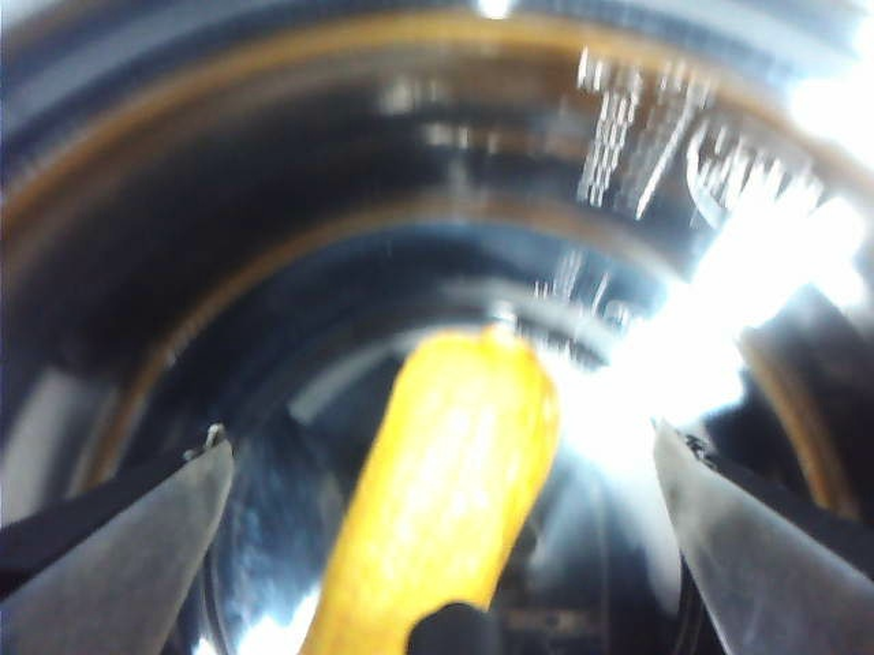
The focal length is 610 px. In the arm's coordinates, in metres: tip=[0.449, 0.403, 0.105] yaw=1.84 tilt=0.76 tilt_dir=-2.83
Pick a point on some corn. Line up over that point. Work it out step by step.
Corn: pixel (458, 478)
Spot straight below the gripper: (447, 444)
Error right in the image ~ 0.003 m
Error up in the image ~ -0.009 m
Image right, in the arm's axes = (cos(yaw), sin(yaw)) = (cos(1.84), sin(1.84)) = (-0.266, 0.964)
Image up, in the arm's axes = (-sin(yaw), cos(yaw)) = (-0.964, -0.266)
Move = error right * image right + error up * image up = 0.003 * (-0.266, 0.964) + (-0.009) * (-0.964, -0.266) = (0.008, 0.005) m
Target = tip + move = (0.449, 0.403) + (0.008, 0.005) = (0.457, 0.408) m
Distance to move = sqrt(0.008**2 + 0.005**2) = 0.009 m
Lined up to begin with (within 0.02 m)? 0.009 < 0.02, so yes
